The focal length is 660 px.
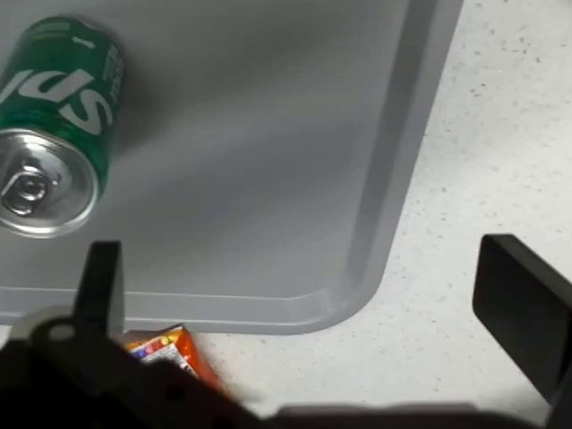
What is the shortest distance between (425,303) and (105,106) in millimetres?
279

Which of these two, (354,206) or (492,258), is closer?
(492,258)

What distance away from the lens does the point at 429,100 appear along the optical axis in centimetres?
34.9

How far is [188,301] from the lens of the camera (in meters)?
0.440

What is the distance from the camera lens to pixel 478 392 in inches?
21.17

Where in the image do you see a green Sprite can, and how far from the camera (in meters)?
[63, 96], 0.251 meters

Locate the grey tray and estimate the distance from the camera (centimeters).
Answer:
(279, 214), 40.6 centimeters

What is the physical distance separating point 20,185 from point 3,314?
0.205 m

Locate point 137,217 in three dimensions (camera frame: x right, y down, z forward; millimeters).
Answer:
(-91, 2, 395)

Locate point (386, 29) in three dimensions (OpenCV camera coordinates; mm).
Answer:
(49, -92, 337)

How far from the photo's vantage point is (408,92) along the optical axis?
34.8cm

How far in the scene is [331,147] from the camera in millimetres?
378

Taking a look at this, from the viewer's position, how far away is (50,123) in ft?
0.778

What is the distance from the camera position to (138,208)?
39.1cm

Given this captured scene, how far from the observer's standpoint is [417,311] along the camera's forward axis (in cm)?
47.4

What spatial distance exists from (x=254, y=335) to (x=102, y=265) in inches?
13.65

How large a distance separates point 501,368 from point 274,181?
0.246m

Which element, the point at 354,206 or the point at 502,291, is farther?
the point at 354,206

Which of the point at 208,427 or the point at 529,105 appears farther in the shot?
the point at 529,105
